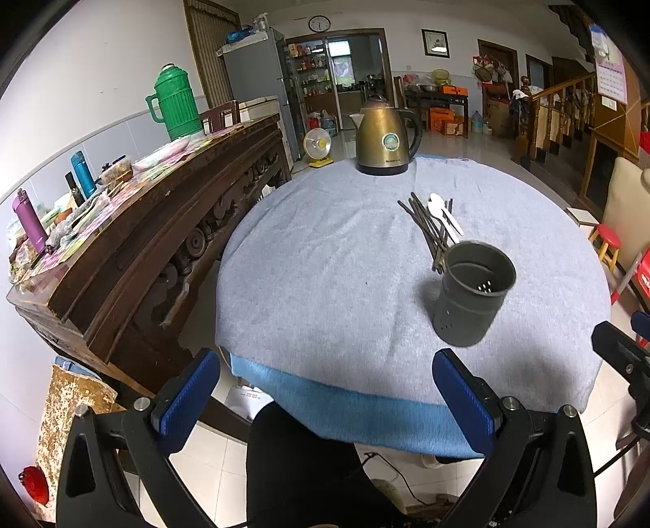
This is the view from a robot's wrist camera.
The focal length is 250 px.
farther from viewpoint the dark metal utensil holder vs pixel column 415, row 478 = pixel column 415, row 478
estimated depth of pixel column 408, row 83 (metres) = 3.093
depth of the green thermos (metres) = 0.555
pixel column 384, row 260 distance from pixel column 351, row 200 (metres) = 0.227
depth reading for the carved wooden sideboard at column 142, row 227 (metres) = 0.283
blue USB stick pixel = no blue USB stick in view
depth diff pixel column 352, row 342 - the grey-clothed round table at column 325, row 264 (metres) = -0.113
